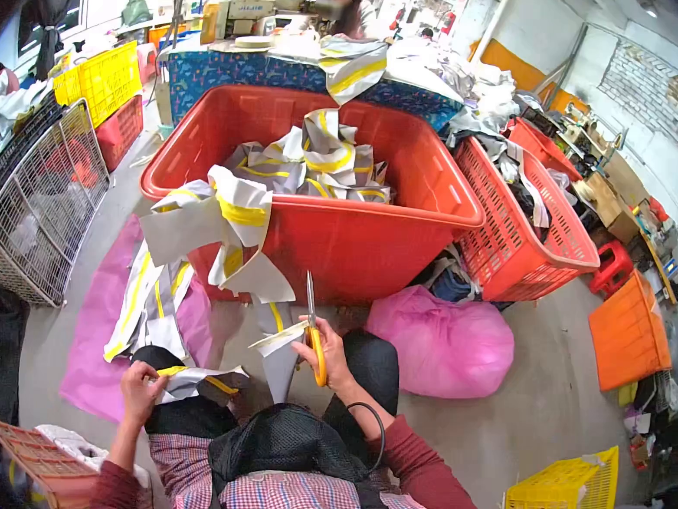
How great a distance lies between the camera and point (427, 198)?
86.2cm

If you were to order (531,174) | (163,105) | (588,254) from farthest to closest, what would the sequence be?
(531,174) → (163,105) → (588,254)

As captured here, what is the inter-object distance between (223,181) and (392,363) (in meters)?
0.48

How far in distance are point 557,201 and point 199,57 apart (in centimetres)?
149.6

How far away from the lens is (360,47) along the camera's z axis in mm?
736

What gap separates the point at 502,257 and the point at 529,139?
172.0cm

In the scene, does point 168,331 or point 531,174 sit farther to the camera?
point 531,174

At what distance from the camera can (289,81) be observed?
789mm

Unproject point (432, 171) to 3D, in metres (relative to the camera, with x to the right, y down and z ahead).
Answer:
(0.317, -0.283, 0.841)

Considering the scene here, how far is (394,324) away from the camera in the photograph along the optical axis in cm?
89.4

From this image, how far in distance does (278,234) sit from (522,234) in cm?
65.3

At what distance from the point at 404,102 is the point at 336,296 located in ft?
2.47

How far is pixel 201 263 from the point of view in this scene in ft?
2.24

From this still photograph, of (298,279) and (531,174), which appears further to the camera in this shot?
(531,174)

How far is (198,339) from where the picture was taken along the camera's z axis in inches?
30.24

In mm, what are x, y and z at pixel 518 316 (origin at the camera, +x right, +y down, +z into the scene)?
(961, 332, 1166)

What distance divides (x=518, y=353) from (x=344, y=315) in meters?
0.99

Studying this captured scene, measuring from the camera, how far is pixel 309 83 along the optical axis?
80.6 cm

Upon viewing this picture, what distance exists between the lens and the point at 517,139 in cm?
178.1

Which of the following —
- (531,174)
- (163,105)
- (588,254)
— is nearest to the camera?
(588,254)

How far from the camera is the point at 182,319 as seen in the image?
79.2 cm

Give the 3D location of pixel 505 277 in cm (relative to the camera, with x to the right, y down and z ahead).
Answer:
(52.1, 7.2, 71.7)

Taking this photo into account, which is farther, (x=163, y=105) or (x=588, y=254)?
(x=163, y=105)
